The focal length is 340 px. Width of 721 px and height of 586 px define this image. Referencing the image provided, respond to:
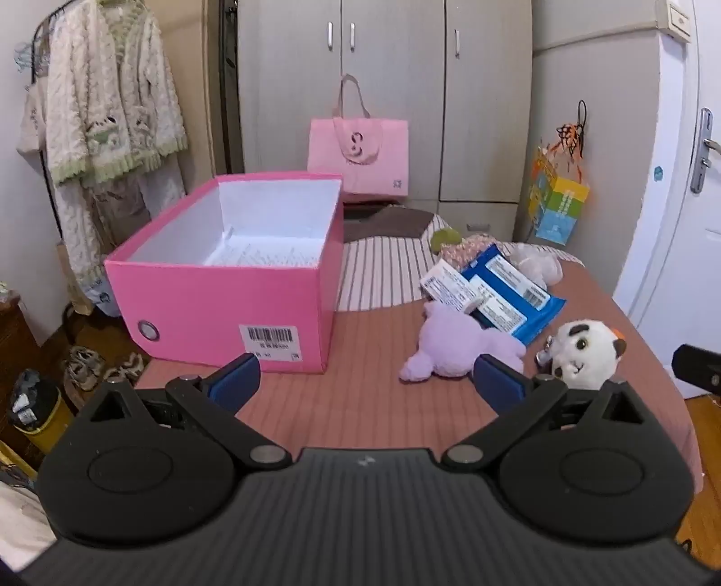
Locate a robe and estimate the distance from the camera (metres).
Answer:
[103, 113], 0.655 metres

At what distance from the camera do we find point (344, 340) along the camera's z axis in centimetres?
32.6

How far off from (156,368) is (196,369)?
4.6 cm

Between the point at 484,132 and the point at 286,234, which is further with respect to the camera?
the point at 484,132

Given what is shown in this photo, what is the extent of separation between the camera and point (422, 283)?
0.392 meters

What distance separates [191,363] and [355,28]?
3.474ft

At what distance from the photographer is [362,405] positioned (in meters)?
0.256

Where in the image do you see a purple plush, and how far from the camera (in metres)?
(455, 346), 0.275 metres

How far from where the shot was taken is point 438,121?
103.1 centimetres

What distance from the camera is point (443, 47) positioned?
0.897m

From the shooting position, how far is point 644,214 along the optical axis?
0.548 meters

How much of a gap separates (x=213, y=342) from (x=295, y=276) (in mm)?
105

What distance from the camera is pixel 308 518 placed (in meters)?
0.043

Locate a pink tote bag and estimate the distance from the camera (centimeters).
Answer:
(360, 153), 97.0 centimeters

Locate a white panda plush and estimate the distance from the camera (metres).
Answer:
[581,350], 0.226 metres

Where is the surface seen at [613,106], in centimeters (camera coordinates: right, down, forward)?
(62.8, -43.8, 58.6)

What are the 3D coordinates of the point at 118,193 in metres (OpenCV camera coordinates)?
(-1.019, -0.357, 1.083)

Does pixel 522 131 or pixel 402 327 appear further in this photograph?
pixel 522 131

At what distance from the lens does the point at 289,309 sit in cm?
24.3

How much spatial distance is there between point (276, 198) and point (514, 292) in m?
0.350

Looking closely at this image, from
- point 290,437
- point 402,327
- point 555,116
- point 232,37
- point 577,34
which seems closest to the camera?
point 290,437

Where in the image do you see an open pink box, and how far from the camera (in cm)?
(216,310), 24.5 cm
